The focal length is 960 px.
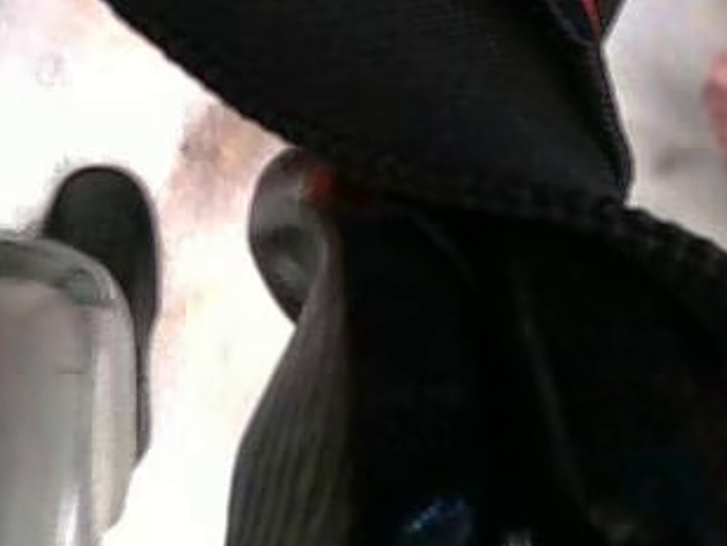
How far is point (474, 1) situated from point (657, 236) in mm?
26

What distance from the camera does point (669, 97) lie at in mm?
690

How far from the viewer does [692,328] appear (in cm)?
6.3

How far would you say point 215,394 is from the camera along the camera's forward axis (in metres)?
0.63

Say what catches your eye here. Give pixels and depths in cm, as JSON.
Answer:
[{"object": "black garment", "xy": [394, 22], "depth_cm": 7.2}]

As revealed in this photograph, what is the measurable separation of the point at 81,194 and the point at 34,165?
0.04 meters

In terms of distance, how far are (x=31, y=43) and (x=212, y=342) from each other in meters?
0.22

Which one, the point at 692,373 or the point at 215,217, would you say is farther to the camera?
the point at 215,217

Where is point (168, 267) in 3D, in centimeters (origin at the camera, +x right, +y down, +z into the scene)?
(-12.6, -0.4, 61.5)

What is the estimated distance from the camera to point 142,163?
0.61 metres

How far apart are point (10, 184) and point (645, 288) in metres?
0.58

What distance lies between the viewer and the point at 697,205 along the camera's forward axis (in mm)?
707

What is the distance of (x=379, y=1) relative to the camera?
7.2 centimetres

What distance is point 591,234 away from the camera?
6.5 cm

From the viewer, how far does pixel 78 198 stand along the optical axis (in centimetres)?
58.7

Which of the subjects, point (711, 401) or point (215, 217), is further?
point (215, 217)

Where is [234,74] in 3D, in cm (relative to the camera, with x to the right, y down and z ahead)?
(-1.0, -1.5, 7.0)

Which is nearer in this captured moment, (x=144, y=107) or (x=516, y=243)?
(x=516, y=243)
